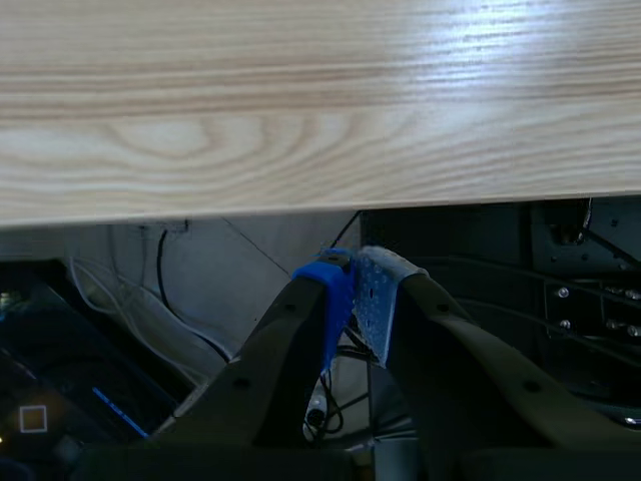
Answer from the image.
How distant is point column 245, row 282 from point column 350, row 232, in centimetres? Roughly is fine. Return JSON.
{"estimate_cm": 25}
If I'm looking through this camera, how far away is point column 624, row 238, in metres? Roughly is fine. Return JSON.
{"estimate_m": 0.37}
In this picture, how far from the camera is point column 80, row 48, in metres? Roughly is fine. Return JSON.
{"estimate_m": 0.14}
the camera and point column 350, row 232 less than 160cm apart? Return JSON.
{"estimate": true}
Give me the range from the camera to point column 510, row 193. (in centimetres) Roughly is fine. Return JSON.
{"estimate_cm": 15}
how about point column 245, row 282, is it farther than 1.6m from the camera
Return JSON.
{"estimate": false}
